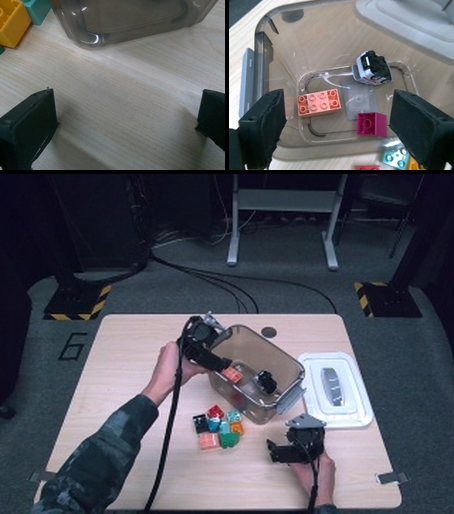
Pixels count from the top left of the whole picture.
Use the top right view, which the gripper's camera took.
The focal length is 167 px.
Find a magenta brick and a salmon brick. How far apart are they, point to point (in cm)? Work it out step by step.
Magenta brick: pixel (371, 125), depth ≈ 23.3 cm
Salmon brick: pixel (319, 102), depth ≈ 25.2 cm
Difference in the image plane ≈ 7.9 cm
Depth difference = 25.2 − 23.3 = 1.9 cm
Total distance = √(difference in the image plane² + depth difference²) = √(7.9² + 1.9²) = 8.1 cm
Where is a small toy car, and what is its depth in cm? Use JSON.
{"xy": [373, 68], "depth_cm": 23.3}
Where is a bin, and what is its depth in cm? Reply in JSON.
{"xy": [259, 57], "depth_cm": 16.7}
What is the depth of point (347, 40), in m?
0.32
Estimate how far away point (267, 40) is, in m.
0.18
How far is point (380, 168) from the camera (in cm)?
22.0
